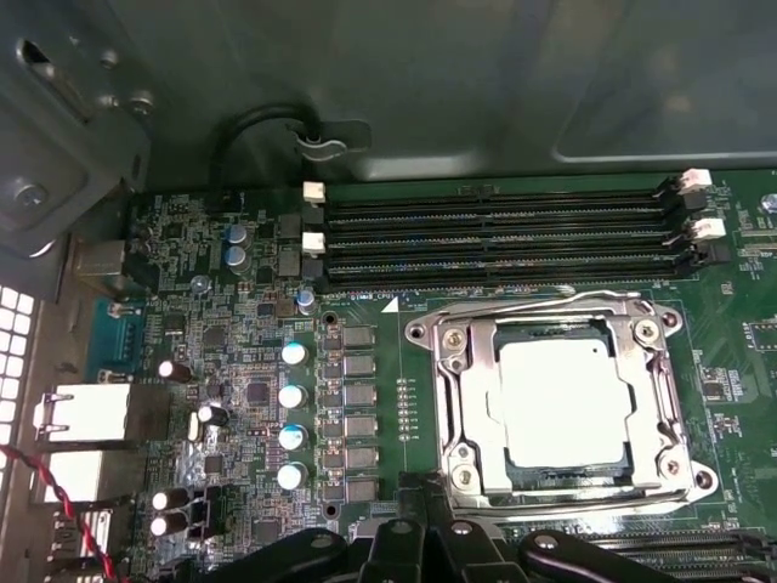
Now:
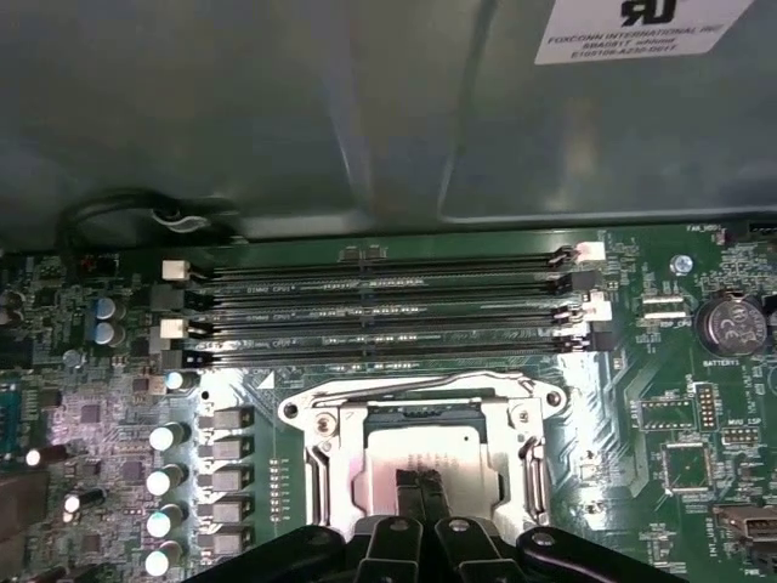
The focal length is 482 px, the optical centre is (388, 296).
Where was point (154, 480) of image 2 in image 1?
[286, 393]
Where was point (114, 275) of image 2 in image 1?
[240, 210]
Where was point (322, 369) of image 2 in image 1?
[445, 294]
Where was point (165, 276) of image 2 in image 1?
[306, 195]
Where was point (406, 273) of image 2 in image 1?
[521, 206]
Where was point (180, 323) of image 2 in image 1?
[320, 237]
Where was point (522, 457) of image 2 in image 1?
[650, 370]
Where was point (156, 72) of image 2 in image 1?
out of view
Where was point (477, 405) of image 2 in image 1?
[601, 321]
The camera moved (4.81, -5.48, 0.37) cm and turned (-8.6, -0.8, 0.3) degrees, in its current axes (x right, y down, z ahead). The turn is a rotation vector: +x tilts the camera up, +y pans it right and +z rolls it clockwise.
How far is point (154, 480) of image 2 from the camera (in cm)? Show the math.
Match in image 1: (286, 393)
Lens distortion: small
Corrected for the turn = (286, 393) rotated by (8.6, 0.8, -0.3) degrees = (295, 320)
Parallax in y = 320 - 480 = -160 px
Pixels from centre = 320 - 296 = 24 px
Depth = (focal length * move down - pixels from centre * move ahead) / parallax = (482 * (-5.48) - 24 * 0.37) / (-160) = (-2641.36 - 8.88) / (-160) = -2650.24 / (-160) = 16.6 cm
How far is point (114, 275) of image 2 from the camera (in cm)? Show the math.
Match in image 1: (240, 210)
Lens distortion: small
Corrected for the turn = (240, 210) rotated by (8.6, 0.8, -0.3) degrees = (241, 134)
Parallax in y = 134 - 275 = -141 px
Pixels from centre = 134 - 296 = -162 px
Depth = (focal length * move down - pixels from centre * move ahead) / parallax = (482 * (-5.48) - (-162) * 0.37) / (-141) = (-2641.36 - (-59.94)) / (-141) = -2581.42 / (-141) = 18.3 cm
